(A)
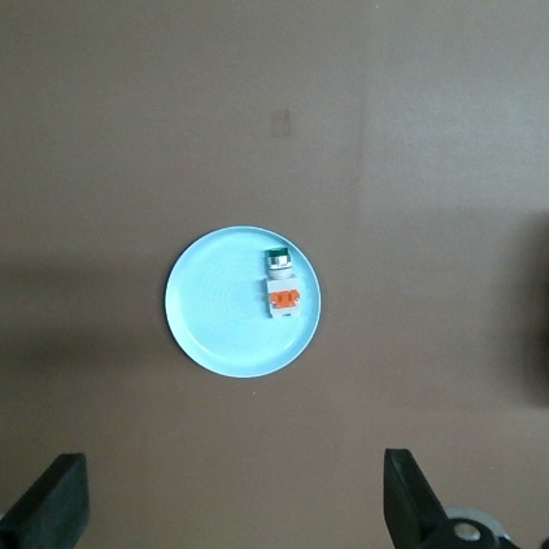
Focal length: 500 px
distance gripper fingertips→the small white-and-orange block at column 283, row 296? Roughly 424 millimetres.
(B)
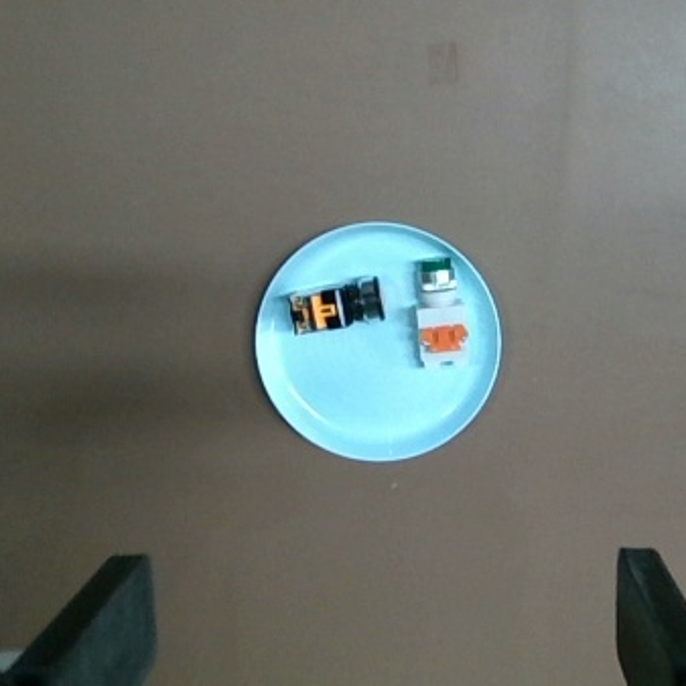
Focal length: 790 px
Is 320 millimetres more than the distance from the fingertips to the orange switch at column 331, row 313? No.
